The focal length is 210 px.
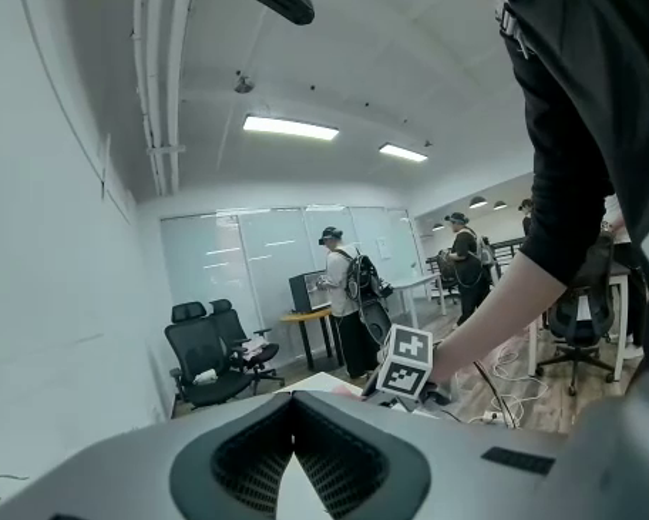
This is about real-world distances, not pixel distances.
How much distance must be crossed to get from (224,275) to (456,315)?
3.95 m

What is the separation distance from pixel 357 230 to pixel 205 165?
9.610ft

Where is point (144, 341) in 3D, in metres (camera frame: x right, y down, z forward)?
(-1.638, 0.710, 1.457)

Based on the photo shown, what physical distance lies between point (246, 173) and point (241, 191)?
358 millimetres

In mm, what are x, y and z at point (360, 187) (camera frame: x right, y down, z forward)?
(799, -1574, 4686)

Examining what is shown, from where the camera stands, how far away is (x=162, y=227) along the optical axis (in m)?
2.38

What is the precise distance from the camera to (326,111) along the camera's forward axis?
118.22 inches

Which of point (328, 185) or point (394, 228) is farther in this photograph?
point (394, 228)

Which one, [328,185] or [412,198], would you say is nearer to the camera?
[328,185]

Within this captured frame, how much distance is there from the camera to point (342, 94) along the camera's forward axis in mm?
3029

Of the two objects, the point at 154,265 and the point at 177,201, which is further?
the point at 177,201

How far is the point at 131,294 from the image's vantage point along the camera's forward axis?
1430 mm

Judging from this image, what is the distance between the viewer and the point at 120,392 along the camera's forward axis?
0.70m

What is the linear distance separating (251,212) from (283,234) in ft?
2.01

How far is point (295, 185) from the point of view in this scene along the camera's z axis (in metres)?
3.71

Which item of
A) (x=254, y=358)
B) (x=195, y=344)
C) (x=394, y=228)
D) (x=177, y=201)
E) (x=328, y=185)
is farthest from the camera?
(x=394, y=228)

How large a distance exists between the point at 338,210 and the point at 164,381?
387.6cm

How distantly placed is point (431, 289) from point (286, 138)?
447.0cm

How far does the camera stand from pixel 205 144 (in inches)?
111.16

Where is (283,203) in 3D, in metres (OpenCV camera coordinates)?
(-0.652, -0.955, 3.515)

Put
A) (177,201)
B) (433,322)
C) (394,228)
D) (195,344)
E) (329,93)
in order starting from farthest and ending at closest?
1. (394,228)
2. (433,322)
3. (329,93)
4. (177,201)
5. (195,344)

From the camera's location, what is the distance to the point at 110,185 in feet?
4.05

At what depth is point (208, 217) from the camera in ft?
9.15
